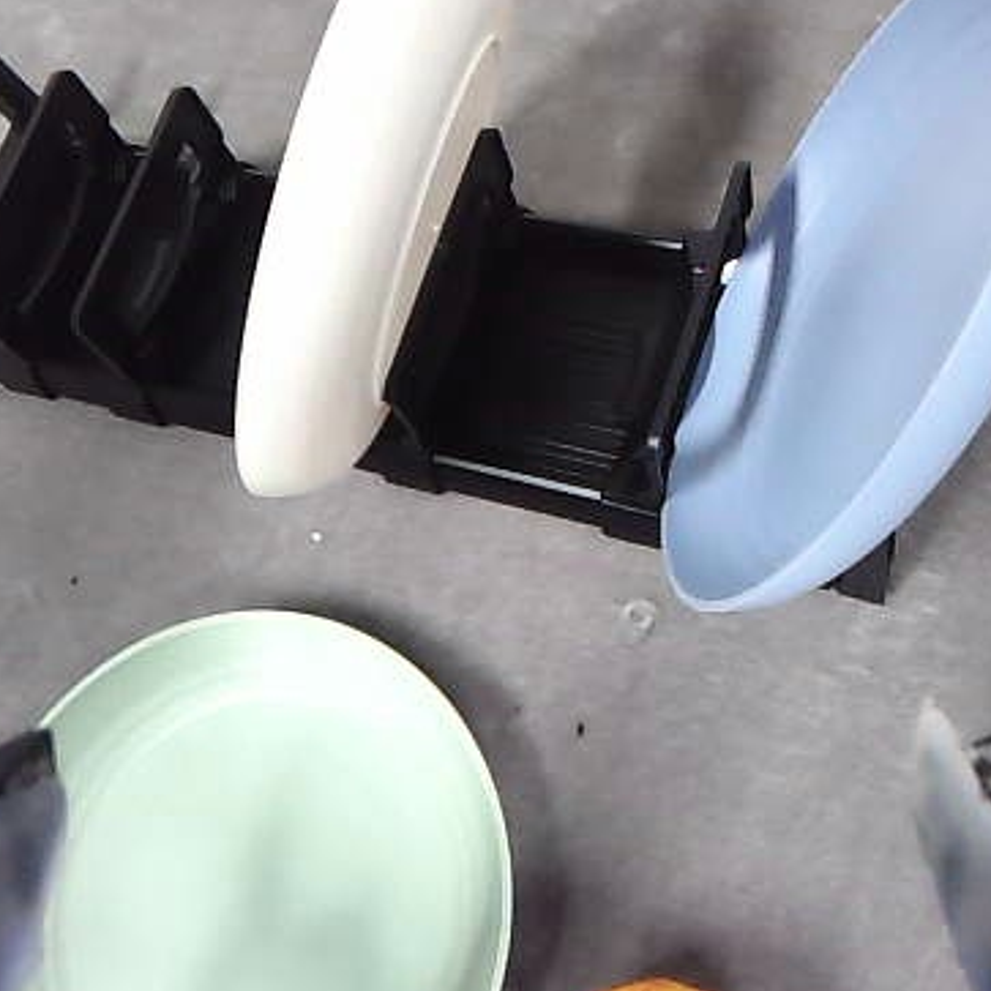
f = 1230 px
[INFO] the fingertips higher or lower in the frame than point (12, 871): Higher
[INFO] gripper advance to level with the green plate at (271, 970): 21.8 centimetres
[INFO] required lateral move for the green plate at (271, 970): Left
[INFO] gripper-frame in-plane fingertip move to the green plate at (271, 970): Left: 7.7 centimetres, down: 21.7 centimetres
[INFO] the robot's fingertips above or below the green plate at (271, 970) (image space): Above
